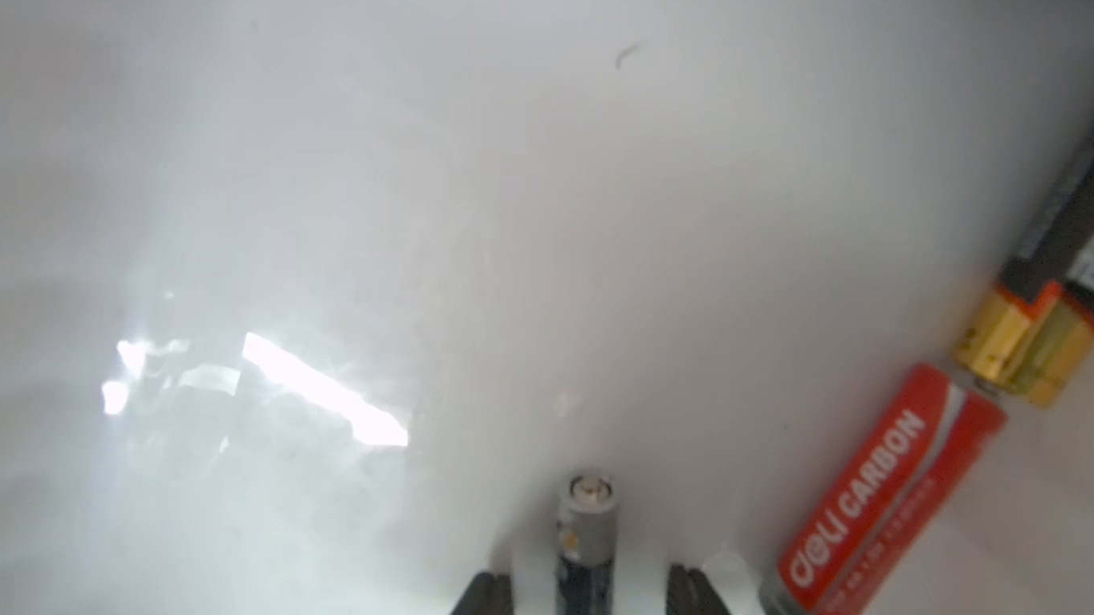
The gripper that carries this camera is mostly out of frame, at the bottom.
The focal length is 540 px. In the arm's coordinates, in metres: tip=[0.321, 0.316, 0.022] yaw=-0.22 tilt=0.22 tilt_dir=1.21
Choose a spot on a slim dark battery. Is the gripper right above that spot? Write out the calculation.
Slim dark battery: pixel (583, 605)
Going straight down, the gripper lands at: (594, 599)
Offset right in the picture ~ -0.002 m
Offset up in the picture ~ 0.004 m
Picture right, in the arm's axes = (cos(yaw), sin(yaw)) = (cos(-0.22), sin(-0.22)) = (0.976, -0.218)
Picture up, in the arm's axes = (-sin(yaw), cos(yaw)) = (0.218, 0.976)
Move = offset right * picture right + offset up * picture up = -0.002 * (0.976, -0.218) + 0.004 * (0.218, 0.976) = (-0.001, 0.004) m
Target = tip + move = (0.321, 0.316) + (-0.001, 0.004) = (0.320, 0.320) m
Distance to move = sqrt((-0.001)**2 + 0.004**2) = 0.004 m
Lined up (within 0.02 m)? 0.004 < 0.02, so yes
